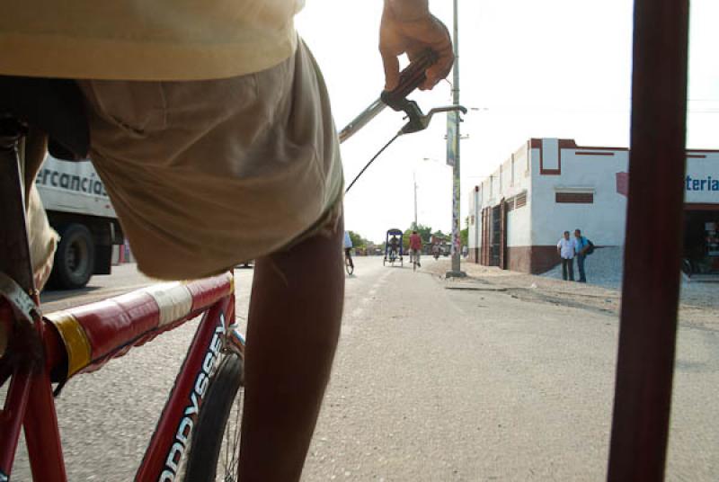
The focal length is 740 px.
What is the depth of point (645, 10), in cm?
56.1
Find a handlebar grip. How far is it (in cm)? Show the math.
Location: (410, 79)
Edge pixels: (388, 105), (433, 51)
Apparent size = √((433 - 388)² + (105 - 51)²) = 70 px
Actual size ≈ 10.4 cm
Depth = focal length · actual size / apparent size = 740 · 10.4 / 70 = 109.9 cm
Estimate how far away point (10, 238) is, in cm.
85.9
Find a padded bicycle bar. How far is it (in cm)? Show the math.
Location: (129, 321)
Edge pixels: (48, 357), (232, 280)
Apparent size = √((232 - 48)² + (357 - 280)²) = 199 px
Actual size ≈ 28.3 cm
Depth = focal length · actual size / apparent size = 740 · 28.3 / 199 = 105.2 cm
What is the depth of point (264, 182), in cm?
82.9
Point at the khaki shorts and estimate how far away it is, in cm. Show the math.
Location: (217, 164)
Edge pixels: (100, 174), (339, 153)
Apparent size = √((339 - 100)² + (174 - 153)²) = 240 px
Actual size ≈ 27.4 cm
Depth = focal length · actual size / apparent size = 740 · 27.4 / 240 = 84.5 cm
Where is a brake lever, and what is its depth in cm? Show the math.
Location: (423, 119)
Edge pixels: (400, 129), (464, 106)
Apparent size = √((464 - 400)² + (129 - 106)²) = 68 px
Actual size ≈ 10.6 cm
Depth = focal length · actual size / apparent size = 740 · 10.6 / 68 = 115.4 cm
